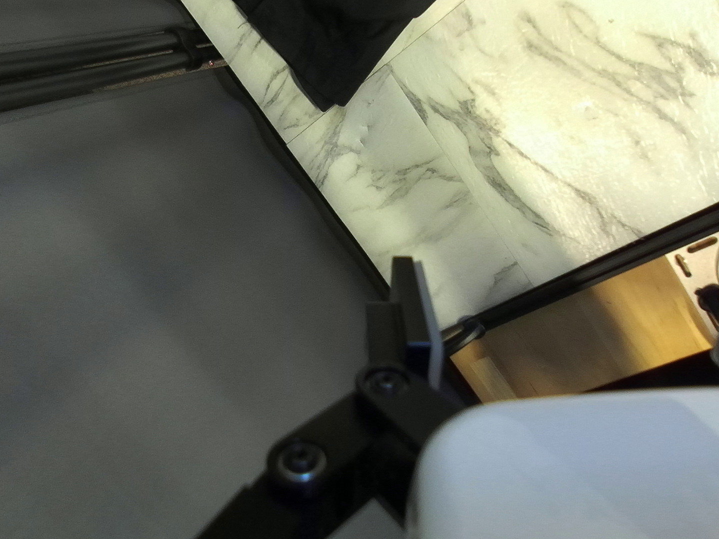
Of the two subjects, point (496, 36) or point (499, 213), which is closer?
point (496, 36)

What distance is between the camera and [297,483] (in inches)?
3.59

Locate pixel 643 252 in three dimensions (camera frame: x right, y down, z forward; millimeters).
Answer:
(302, -18, 589)

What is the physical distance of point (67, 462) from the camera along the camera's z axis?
35.1cm

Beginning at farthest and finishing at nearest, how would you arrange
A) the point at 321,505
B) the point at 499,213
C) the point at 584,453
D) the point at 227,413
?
the point at 499,213 > the point at 227,413 > the point at 321,505 > the point at 584,453

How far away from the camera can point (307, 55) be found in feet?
1.949

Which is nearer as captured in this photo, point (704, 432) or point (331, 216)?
point (704, 432)

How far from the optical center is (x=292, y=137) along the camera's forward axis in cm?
66.4

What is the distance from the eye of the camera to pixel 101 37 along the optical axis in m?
0.538

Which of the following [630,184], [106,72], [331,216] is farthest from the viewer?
[331,216]

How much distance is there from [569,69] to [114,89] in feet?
1.467

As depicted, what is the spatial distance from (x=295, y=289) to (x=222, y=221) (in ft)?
0.346

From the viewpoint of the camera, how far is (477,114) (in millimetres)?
590

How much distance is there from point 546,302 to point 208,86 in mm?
470

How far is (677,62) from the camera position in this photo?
1.696 ft

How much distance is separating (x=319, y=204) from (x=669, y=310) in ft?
1.387

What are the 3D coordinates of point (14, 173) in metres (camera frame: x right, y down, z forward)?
(-0.270, -0.075, 0.425)

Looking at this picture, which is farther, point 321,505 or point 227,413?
point 227,413

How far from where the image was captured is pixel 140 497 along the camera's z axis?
0.372 meters

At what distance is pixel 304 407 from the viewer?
520 mm

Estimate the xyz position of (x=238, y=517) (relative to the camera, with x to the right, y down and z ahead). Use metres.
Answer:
(-0.020, 0.040, 0.088)

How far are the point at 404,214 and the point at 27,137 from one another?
39.4cm

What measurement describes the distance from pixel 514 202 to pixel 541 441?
570mm
